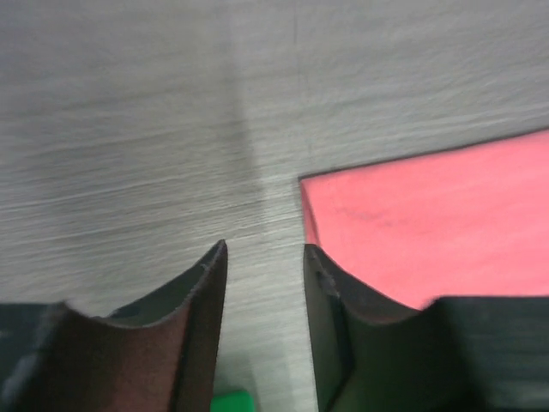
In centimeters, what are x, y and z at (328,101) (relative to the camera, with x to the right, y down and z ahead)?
(3.4, -6.8, 21.5)

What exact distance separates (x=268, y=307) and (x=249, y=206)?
0.246 feet

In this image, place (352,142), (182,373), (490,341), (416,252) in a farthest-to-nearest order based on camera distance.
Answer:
(416,252) → (352,142) → (182,373) → (490,341)

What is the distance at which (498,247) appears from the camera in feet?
0.820

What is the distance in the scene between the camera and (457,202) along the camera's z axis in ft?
0.784

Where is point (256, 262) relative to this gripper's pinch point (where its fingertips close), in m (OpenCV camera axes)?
(-0.009, 0.019, 0.082)

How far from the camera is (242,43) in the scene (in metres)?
0.202

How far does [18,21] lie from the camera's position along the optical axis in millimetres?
186

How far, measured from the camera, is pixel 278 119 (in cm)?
21.4

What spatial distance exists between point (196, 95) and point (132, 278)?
0.413 ft

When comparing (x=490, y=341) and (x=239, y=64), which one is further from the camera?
(x=239, y=64)

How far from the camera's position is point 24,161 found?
7.89 inches

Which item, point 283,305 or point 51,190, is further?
point 283,305

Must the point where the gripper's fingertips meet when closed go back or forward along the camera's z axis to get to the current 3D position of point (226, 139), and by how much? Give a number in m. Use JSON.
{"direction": "forward", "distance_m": 0.063}

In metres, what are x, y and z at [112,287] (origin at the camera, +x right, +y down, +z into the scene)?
(-0.108, 0.053, 0.223)

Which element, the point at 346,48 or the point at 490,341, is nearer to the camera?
the point at 490,341

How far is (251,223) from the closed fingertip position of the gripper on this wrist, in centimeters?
7.8

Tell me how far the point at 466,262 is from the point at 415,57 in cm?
15.1

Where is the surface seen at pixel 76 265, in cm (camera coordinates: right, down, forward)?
(-12.9, 3.8, 21.7)

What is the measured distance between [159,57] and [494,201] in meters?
0.246

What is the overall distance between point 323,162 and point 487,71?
127mm

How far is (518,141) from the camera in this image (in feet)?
0.772

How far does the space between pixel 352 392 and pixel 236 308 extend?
17.4 centimetres

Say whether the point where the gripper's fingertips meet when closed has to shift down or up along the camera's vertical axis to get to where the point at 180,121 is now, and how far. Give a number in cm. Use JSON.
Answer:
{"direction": "up", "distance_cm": 7.1}

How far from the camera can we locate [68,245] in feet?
0.701

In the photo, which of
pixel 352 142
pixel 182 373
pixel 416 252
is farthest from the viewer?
pixel 416 252

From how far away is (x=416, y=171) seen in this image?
23.1cm
